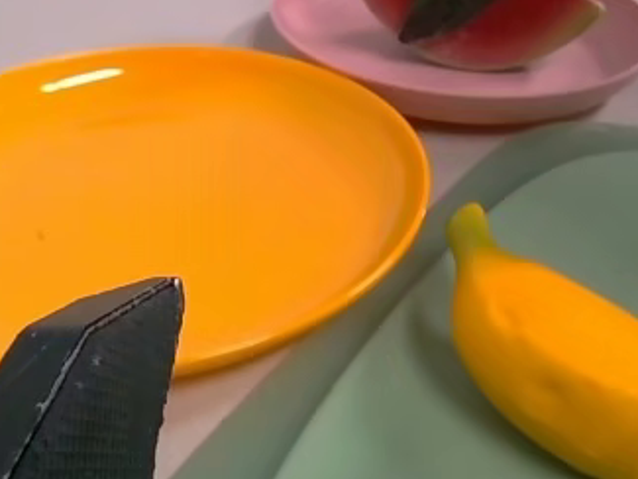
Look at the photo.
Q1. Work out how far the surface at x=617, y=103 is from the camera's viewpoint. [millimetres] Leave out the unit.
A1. 351

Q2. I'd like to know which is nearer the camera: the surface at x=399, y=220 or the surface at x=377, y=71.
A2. surface at x=399, y=220

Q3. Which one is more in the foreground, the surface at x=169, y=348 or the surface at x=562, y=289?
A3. surface at x=169, y=348

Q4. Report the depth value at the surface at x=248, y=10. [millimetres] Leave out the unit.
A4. 440

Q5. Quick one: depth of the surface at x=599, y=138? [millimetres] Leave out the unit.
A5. 323

